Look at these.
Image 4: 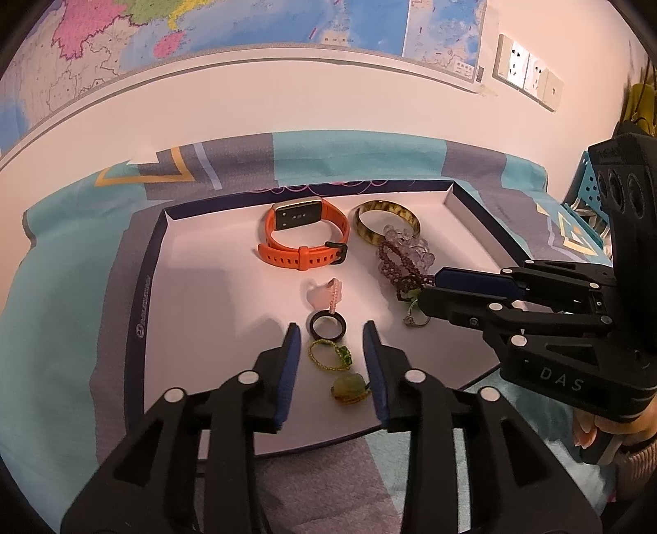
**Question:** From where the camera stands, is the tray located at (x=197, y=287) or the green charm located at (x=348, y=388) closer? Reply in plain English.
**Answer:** The tray located at (x=197, y=287) and the green charm located at (x=348, y=388) differ in depth, and the closer of them is the green charm.

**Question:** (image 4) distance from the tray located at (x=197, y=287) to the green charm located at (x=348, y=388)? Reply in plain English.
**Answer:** The distance separating the tray located at (x=197, y=287) and the green charm located at (x=348, y=388) is roughly 4.8 inches.

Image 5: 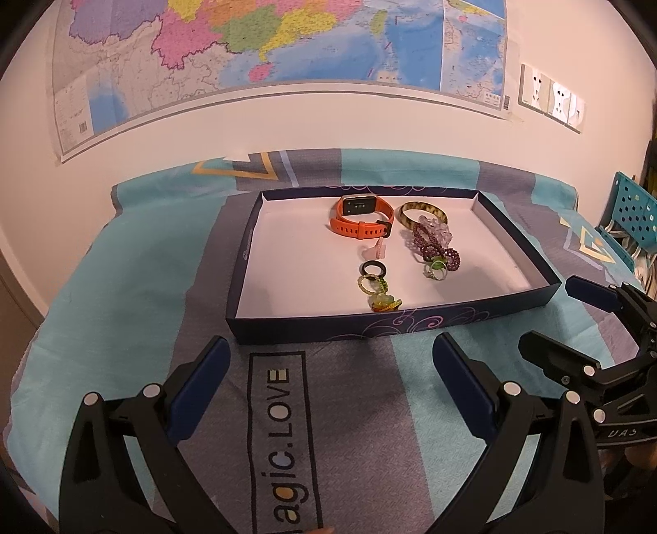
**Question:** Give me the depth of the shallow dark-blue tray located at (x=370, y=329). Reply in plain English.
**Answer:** By my estimate, the shallow dark-blue tray located at (x=370, y=329) is 6.6 inches from the camera.

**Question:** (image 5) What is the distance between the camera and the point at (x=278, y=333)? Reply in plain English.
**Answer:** The distance between the lens and the point at (x=278, y=333) is 6.4 inches.

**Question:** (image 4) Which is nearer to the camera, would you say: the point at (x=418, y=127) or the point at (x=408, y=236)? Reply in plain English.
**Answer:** When the point at (x=418, y=127) and the point at (x=408, y=236) are compared by distance to the camera, the closer is the point at (x=408, y=236).

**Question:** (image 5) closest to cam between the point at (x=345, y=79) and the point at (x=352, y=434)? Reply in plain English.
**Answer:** In the comparison between the point at (x=345, y=79) and the point at (x=352, y=434), the closer to the camera is the point at (x=352, y=434).

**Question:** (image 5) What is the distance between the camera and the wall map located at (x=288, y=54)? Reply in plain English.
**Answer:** Along the camera's viewing axis, the wall map located at (x=288, y=54) is 10.4 inches out.

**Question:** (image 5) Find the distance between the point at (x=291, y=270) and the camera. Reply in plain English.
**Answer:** In camera coordinates, the point at (x=291, y=270) has a depth of 8.9 inches.

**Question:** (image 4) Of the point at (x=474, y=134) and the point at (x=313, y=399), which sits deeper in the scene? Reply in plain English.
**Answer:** Depth comparison of the point at (x=474, y=134) and the point at (x=313, y=399): the farther is the point at (x=474, y=134).

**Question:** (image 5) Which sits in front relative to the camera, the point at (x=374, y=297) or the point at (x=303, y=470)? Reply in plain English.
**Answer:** Between the point at (x=374, y=297) and the point at (x=303, y=470), the one that comes first in depth is the point at (x=303, y=470).

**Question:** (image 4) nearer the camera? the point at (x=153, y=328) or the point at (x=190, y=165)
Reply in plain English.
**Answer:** Out of the point at (x=153, y=328) and the point at (x=190, y=165), closest to the camera is the point at (x=153, y=328).

